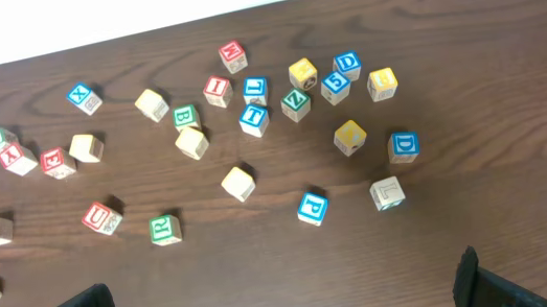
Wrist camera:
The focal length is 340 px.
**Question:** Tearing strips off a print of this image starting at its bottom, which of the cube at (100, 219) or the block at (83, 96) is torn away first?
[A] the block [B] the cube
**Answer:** B

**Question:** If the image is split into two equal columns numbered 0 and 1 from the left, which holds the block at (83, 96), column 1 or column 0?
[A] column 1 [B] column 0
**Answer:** B

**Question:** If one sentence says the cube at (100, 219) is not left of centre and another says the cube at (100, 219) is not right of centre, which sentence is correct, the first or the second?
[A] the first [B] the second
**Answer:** B

